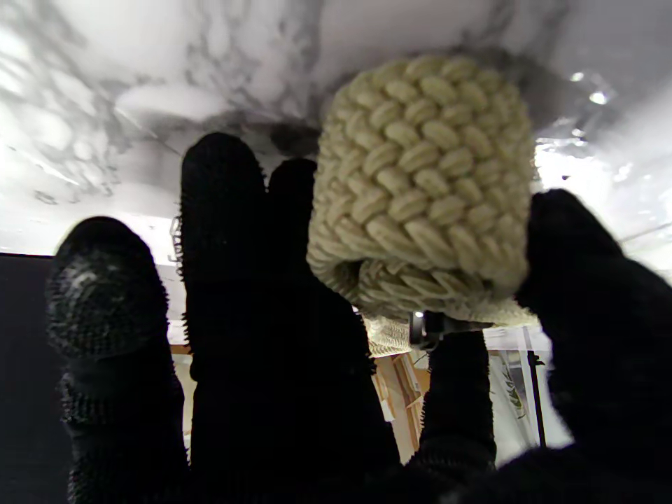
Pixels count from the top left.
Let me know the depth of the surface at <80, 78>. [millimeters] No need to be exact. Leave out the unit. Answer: 64
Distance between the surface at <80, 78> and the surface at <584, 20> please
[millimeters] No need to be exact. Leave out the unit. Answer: 81
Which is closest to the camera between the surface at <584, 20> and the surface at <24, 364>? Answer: surface at <584, 20>
